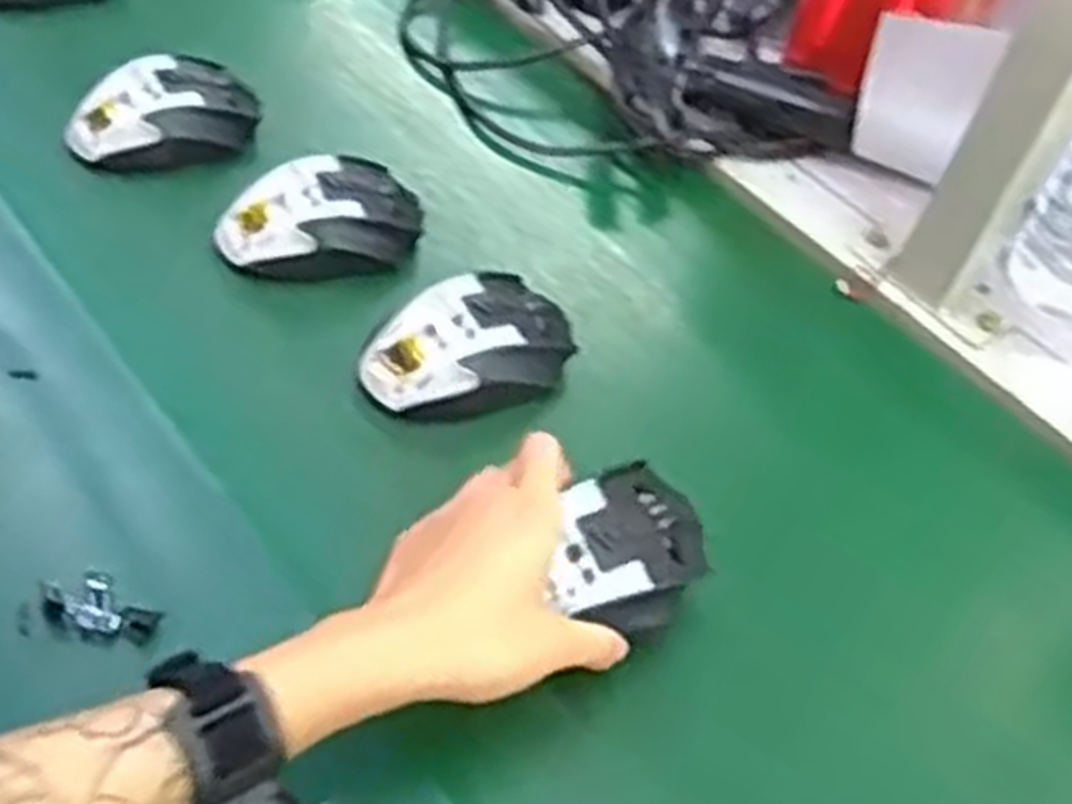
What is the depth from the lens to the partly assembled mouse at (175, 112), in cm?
78.0
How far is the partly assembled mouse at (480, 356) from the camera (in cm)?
66.5
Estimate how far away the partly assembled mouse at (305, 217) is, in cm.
72.8
